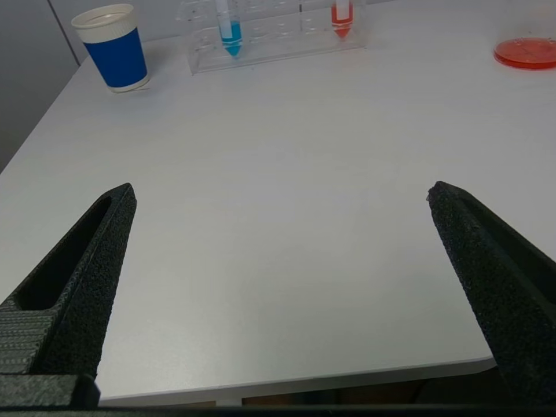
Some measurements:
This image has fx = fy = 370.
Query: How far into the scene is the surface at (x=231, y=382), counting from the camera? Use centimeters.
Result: 20.7 centimeters
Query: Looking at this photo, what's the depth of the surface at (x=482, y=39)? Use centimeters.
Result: 49.2 centimeters
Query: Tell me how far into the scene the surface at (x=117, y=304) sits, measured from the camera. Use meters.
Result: 0.249 meters
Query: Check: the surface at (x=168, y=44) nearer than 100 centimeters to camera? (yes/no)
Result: Yes
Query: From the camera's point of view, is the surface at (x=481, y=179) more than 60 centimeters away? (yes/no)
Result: No
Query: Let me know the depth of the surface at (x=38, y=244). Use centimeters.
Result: 30.1 centimeters
